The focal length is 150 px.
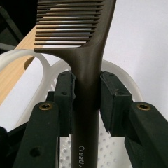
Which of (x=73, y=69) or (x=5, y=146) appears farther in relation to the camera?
(x=73, y=69)

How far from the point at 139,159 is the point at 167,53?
9.37 inches

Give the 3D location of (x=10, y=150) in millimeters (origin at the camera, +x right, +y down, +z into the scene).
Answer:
(-31, 29, 63)

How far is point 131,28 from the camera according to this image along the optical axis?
1.025 ft

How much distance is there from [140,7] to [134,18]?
0.042 meters

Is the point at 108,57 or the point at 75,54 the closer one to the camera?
the point at 75,54

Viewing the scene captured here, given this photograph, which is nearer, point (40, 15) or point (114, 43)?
point (40, 15)

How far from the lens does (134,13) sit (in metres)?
0.340

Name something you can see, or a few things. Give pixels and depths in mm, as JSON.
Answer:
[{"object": "brown comb", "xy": [81, 45], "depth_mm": 98}]

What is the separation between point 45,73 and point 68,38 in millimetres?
52

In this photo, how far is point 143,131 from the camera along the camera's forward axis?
61 mm

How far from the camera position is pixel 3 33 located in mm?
1632

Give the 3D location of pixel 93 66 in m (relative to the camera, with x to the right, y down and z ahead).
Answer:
(0.006, -0.011, 0.097)

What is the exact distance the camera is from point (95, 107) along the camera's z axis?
0.101m

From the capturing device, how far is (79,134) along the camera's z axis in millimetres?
101

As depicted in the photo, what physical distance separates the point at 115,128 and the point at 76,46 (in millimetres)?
55

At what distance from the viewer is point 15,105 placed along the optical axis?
24.3cm

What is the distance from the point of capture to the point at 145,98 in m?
0.217
